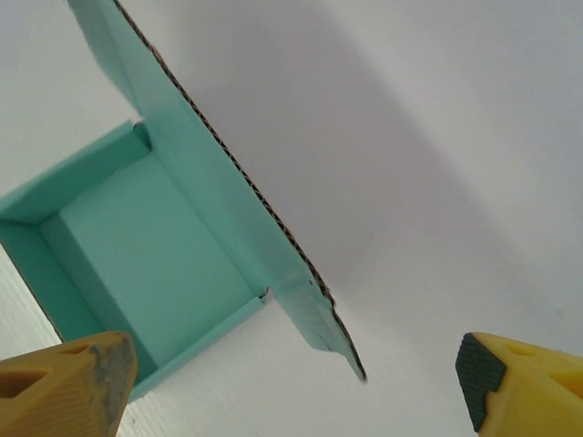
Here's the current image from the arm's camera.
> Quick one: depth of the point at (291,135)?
28.0 cm
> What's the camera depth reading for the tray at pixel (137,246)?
26.0 cm
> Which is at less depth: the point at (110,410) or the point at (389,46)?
the point at (110,410)
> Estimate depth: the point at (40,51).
28.1 cm
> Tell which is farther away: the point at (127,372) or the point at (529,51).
the point at (529,51)
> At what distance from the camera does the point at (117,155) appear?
25.7 cm
